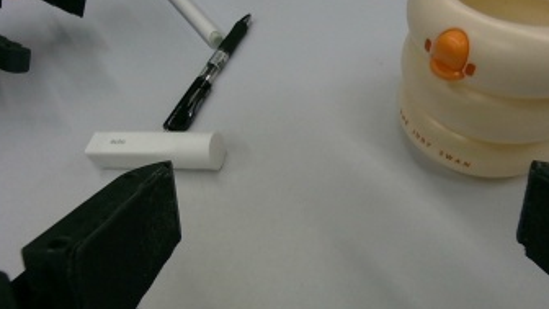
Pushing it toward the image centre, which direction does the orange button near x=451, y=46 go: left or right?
left
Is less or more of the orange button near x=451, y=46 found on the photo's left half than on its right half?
less
